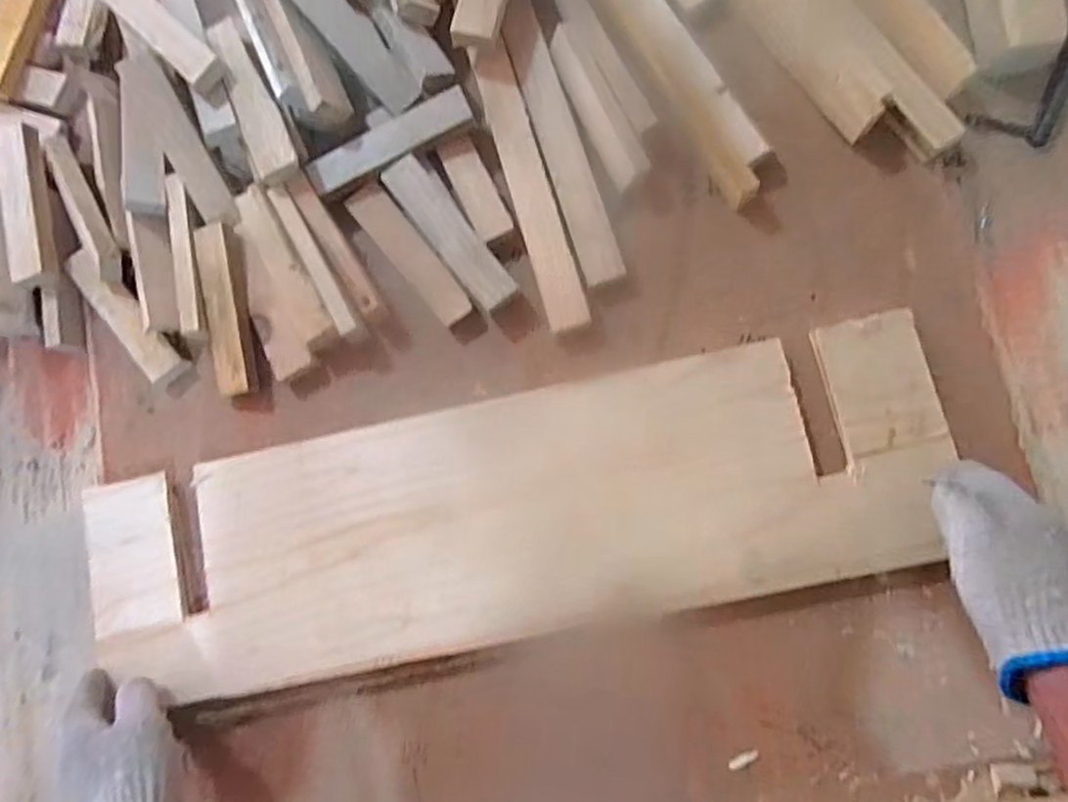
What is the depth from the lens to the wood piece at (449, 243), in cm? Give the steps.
Opposite edges: (395, 161), (506, 303)
True span across the line of sight ≈ 16.0 cm
Span in pixels = √((506 - 395)² + (303 - 161)²) = 180 px
Focal length ≈ 620 px
Distance = focal length × true span / span in pixels = 620 × 16.0 / 180 = 55.1 cm
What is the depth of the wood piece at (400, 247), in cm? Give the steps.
Opposite edges: (358, 190), (464, 318)
True span across the line of sight ≈ 15.4 cm
Span in pixels = √((464 - 358)² + (318 - 190)²) = 166 px
Distance = focal length × true span / span in pixels = 620 × 15.4 / 166 = 57.5 cm
